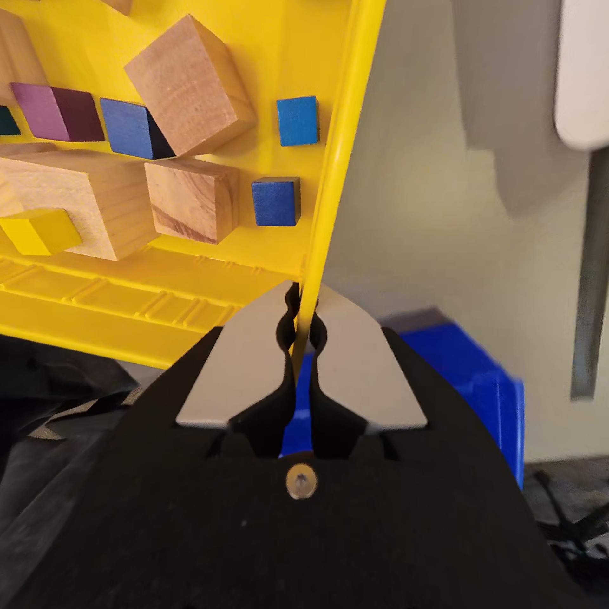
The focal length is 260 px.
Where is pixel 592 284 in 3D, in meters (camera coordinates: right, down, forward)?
(0.283, -0.020, 0.251)

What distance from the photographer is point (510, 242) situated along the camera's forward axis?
240mm

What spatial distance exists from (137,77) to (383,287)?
24.4 cm

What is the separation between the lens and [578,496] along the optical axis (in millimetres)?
1574

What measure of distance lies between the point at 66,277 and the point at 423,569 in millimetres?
228

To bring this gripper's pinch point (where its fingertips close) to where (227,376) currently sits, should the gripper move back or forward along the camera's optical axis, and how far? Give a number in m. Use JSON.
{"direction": "back", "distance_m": 0.068}

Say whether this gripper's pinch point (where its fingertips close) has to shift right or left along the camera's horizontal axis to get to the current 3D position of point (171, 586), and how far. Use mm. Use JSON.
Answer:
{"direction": "left", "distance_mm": 19}

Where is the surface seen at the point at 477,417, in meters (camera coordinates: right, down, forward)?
(0.044, 0.029, 0.065)

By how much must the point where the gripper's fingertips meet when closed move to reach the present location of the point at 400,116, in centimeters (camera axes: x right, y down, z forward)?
(7.6, -13.7, 5.7)

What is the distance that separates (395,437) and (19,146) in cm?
23.6

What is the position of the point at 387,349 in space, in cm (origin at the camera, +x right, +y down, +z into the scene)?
(2.8, 1.5, 8.5)

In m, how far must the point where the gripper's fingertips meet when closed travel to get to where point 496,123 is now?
0.20

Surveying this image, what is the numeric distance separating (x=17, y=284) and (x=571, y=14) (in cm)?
38.7

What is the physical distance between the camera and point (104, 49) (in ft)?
0.45

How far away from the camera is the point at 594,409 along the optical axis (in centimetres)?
33.3

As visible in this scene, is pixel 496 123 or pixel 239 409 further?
pixel 496 123

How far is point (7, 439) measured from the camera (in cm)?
44.1

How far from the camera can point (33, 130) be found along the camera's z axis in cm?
14.6

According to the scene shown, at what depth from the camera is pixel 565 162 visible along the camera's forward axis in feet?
0.67

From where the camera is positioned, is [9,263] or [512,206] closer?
[9,263]

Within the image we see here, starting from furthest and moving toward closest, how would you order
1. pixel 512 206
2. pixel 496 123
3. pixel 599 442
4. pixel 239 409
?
pixel 599 442
pixel 512 206
pixel 496 123
pixel 239 409

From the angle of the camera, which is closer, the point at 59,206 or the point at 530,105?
the point at 59,206

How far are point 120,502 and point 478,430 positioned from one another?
0.261ft

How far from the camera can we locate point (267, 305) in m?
0.11

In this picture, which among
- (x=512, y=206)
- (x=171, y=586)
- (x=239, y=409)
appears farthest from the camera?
(x=512, y=206)

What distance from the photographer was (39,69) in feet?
0.47

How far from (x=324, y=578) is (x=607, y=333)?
403mm
